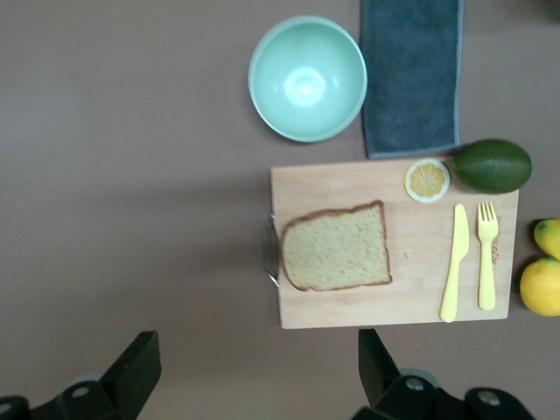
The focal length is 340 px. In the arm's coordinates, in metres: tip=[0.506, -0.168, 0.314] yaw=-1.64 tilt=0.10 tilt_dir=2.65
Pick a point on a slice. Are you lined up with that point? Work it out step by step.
Slice: at (333, 248)
Going straight down, the gripper lands at: (281, 208)
Offset right in the image ≈ 0.072 m
Offset up in the image ≈ -0.052 m
Image right, in the arm's axes = (cos(yaw), sin(yaw)) = (cos(-1.64), sin(-1.64)) = (-0.069, -0.998)
Image up, in the arm's axes = (-sin(yaw), cos(yaw)) = (0.998, -0.069)
Move = offset right × image right + offset up × image up = 0.072 × (-0.069, -0.998) + (-0.052) × (0.998, -0.069) = (-0.057, -0.068) m
Target = tip + move = (0.506, -0.168) + (-0.057, -0.068) = (0.449, -0.236) m
Distance to move = √((-0.057)² + (-0.068)²) = 0.089 m
Lined up (within 0.02 m)? 0.089 ≥ 0.02, so no
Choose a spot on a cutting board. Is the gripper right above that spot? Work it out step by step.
Cutting board: at (418, 227)
Going straight down, the gripper lands at: (281, 208)
Offset right in the image ≈ 0.189 m
Offset up in the image ≈ -0.028 m
Image right, in the arm's axes = (cos(yaw), sin(yaw)) = (cos(-1.64), sin(-1.64)) = (-0.069, -0.998)
Image up, in the arm's axes = (-sin(yaw), cos(yaw)) = (0.998, -0.069)
Move = offset right × image right + offset up × image up = 0.189 × (-0.069, -0.998) + (-0.028) × (0.998, -0.069) = (-0.041, -0.187) m
Target = tip + move = (0.506, -0.168) + (-0.041, -0.187) = (0.465, -0.355) m
Distance to move = √((-0.041)² + (-0.187)²) = 0.191 m
Lined up (within 0.02 m)? 0.191 ≥ 0.02, so no
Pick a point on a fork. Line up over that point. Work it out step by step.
Fork: at (488, 227)
Going straight down, the gripper lands at: (281, 208)
Offset right in the image ≈ 0.281 m
Offset up in the image ≈ -0.026 m
Image right, in the arm's axes = (cos(yaw), sin(yaw)) = (cos(-1.64), sin(-1.64)) = (-0.069, -0.998)
Image up, in the arm's axes = (-sin(yaw), cos(yaw)) = (0.998, -0.069)
Move = offset right × image right + offset up × image up = 0.281 × (-0.069, -0.998) + (-0.026) × (0.998, -0.069) = (-0.045, -0.279) m
Target = tip + move = (0.506, -0.168) + (-0.045, -0.279) = (0.461, -0.447) m
Distance to move = √((-0.045)² + (-0.279)²) = 0.283 m
Already lined up (within 0.02 m)? 0.283 ≥ 0.02, so no
